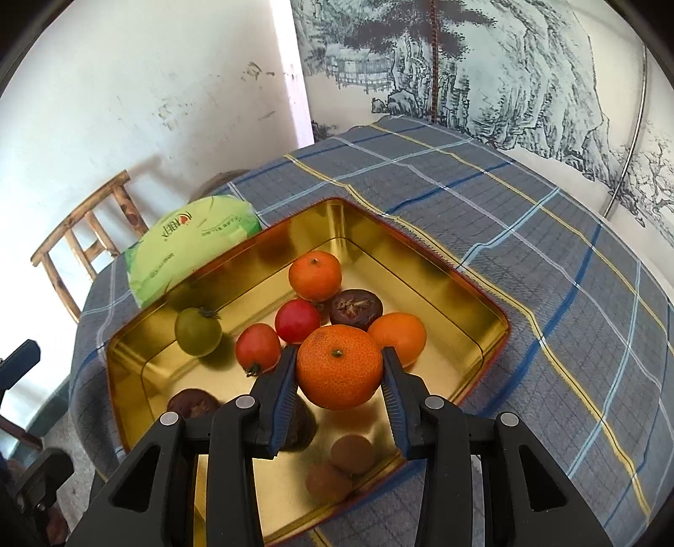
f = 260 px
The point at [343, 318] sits 6.9 inches from the camera.
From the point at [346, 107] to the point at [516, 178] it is 23.5 inches.
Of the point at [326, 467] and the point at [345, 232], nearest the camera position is the point at [326, 467].
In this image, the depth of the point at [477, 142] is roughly 16.6 inches.
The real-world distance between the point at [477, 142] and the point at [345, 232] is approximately 16.7 inches.
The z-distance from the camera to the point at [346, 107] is 27.2 inches.
